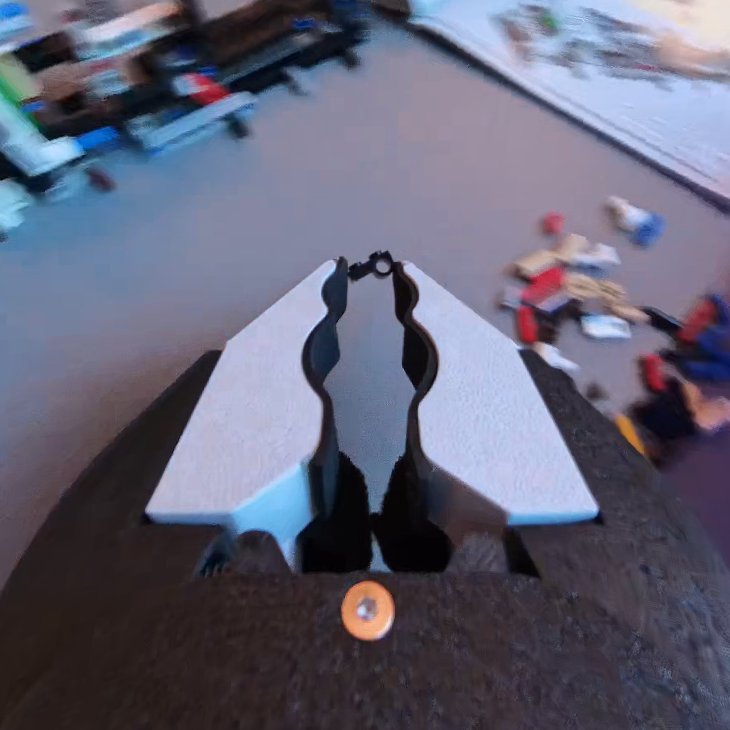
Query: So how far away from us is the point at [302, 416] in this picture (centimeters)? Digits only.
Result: 8.1
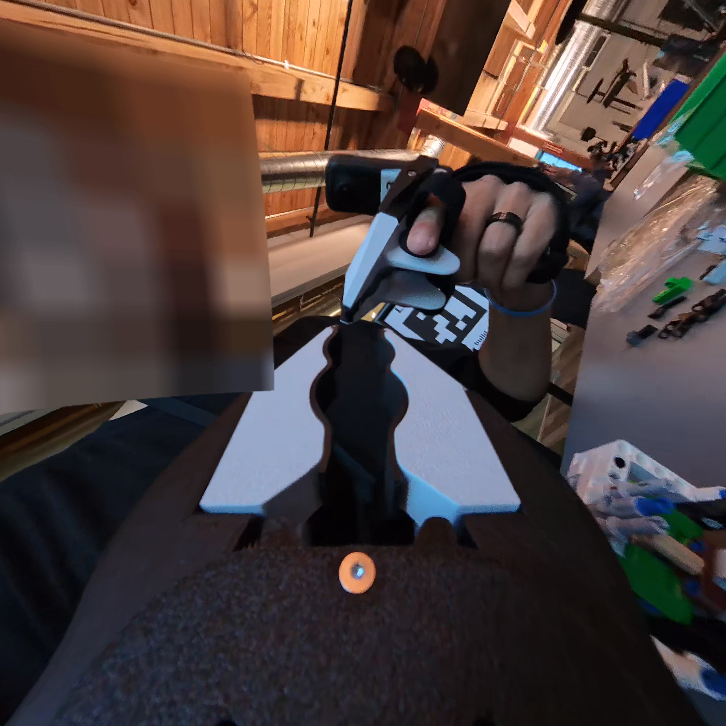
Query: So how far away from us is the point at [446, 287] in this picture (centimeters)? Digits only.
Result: 22.3
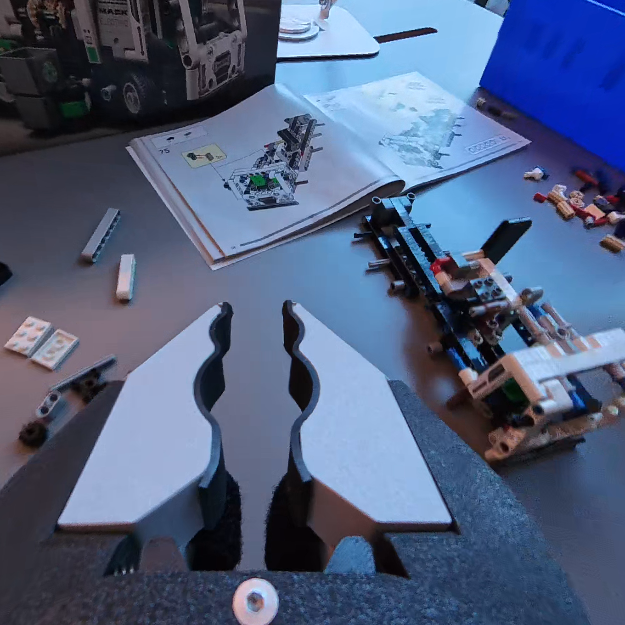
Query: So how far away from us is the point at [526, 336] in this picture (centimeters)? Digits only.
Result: 25.0
